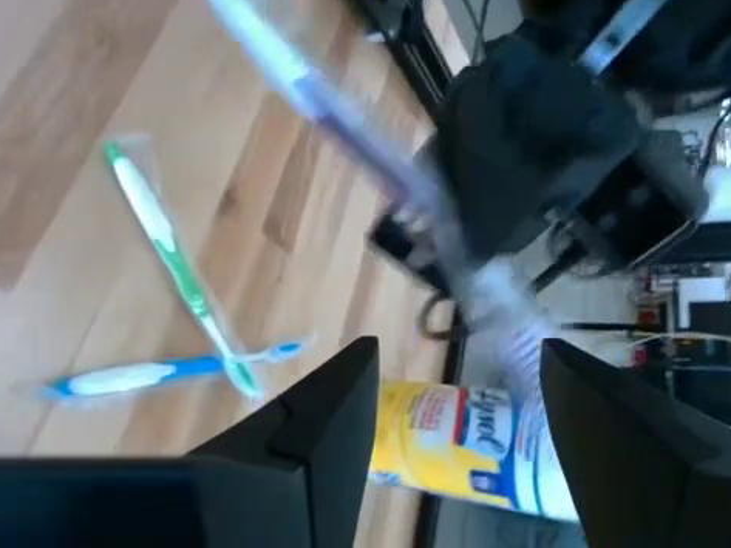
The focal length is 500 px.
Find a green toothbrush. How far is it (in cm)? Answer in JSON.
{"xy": [139, 193], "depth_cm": 30.0}
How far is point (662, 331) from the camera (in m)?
3.305
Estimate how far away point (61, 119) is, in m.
0.268
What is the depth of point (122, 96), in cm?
29.9
